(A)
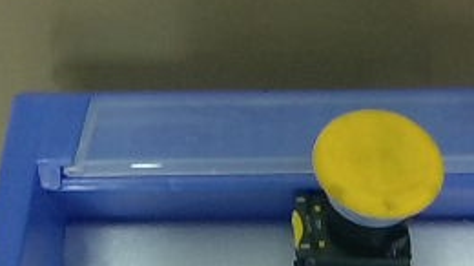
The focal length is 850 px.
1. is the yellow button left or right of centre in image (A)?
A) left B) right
B
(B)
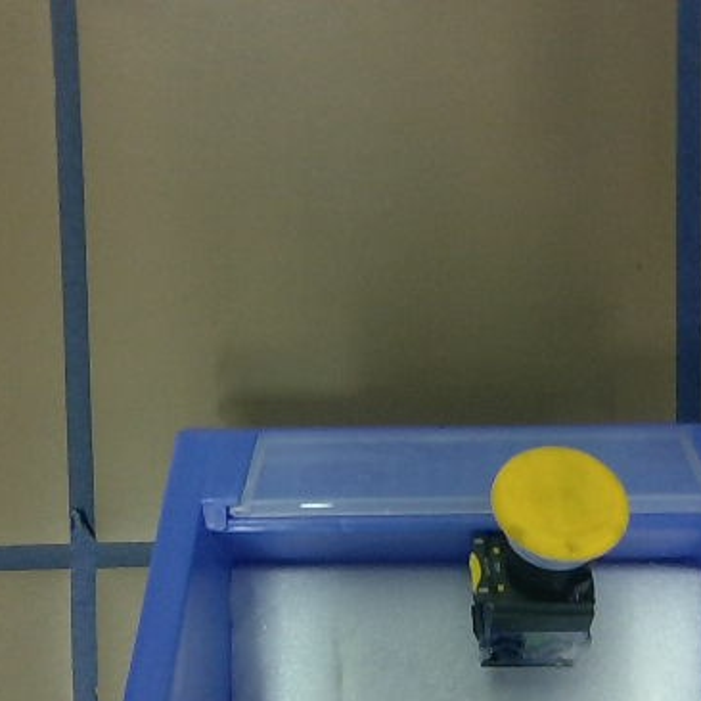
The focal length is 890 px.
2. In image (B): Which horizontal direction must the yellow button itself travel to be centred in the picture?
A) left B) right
A
